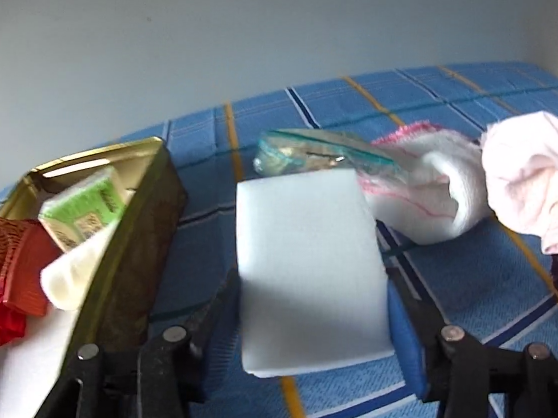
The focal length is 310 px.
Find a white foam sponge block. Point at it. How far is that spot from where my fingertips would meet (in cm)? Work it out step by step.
Where the fingertips would meet: at (312, 277), depth ~ 13.1 cm
White foam sponge block: at (312, 271), depth ~ 10.9 cm
Forward = object depth - fingertip depth = 10.9 - 13.1 = -2.2 cm
Right of the fingertips ~ 0.0 cm
Down from the fingertips ~ -0.8 cm
Distance = sqrt(forward**2 + right**2 + down**2) = sqrt((-2.2)**2 + 0.0**2 + (-0.8)**2) = 2.3 cm
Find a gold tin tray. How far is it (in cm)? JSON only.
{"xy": [112, 319], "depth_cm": 11.8}
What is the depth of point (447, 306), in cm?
14.1
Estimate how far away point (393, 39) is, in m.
0.38
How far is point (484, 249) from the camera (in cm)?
16.4
